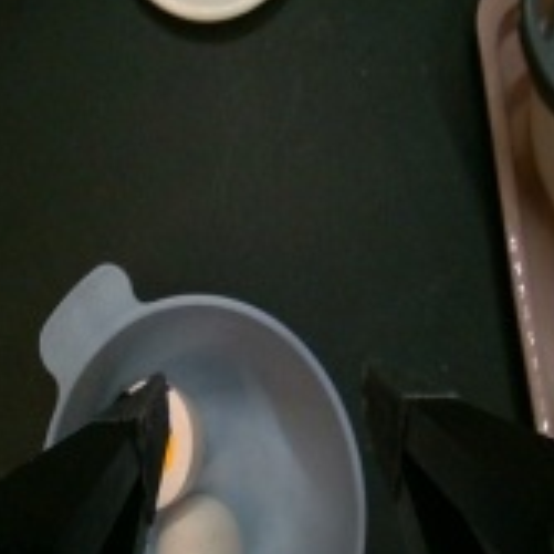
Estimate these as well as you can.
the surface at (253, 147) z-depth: 0.306m
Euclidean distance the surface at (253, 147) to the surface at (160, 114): 0.057m
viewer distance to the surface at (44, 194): 0.301m
